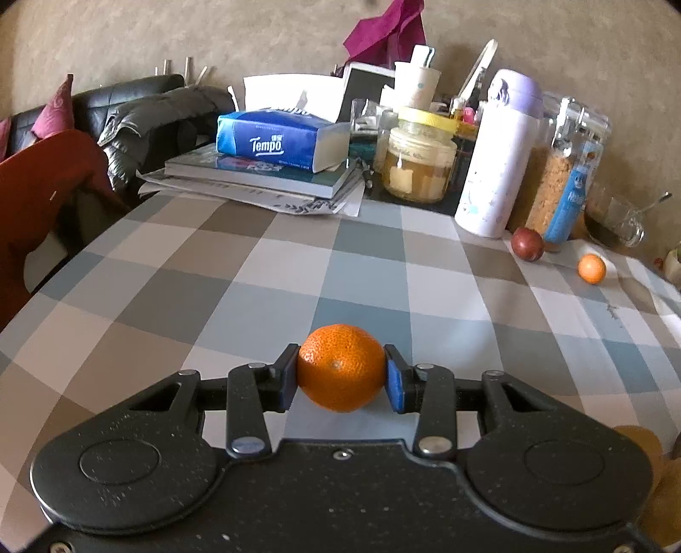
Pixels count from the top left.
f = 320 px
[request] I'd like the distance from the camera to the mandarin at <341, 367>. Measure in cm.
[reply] About 12.4 centimetres from the camera.
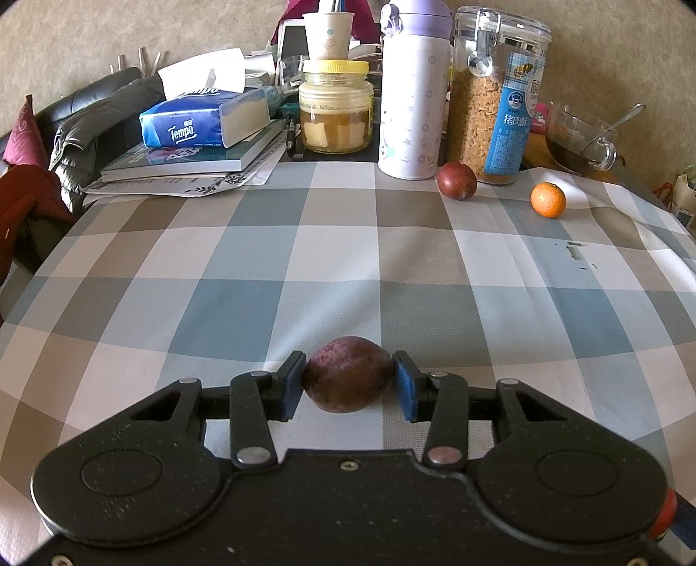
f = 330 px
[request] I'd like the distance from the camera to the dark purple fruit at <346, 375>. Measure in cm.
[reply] About 12.6 centimetres from the camera.
